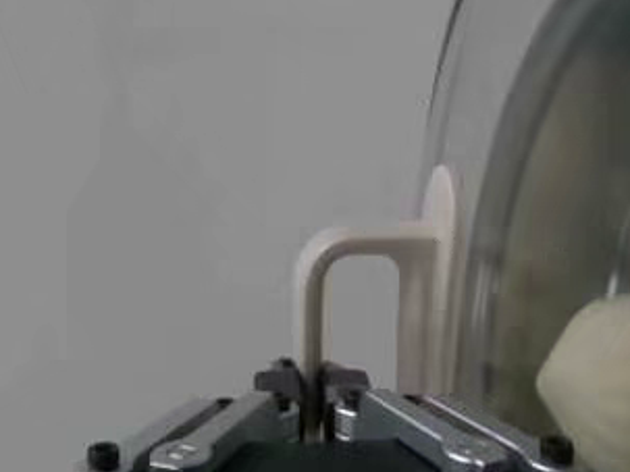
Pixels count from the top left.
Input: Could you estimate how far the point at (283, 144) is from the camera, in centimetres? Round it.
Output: I'd say 54 centimetres.
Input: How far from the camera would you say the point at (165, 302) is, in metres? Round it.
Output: I'd estimate 0.55 metres.
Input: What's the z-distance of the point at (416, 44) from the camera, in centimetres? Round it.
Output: Looks like 53 centimetres.
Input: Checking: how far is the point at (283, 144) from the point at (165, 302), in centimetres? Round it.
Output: approx 16 centimetres
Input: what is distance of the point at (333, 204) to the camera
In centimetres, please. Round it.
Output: 54 centimetres from the camera.
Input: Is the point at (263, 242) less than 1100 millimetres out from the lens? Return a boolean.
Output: true
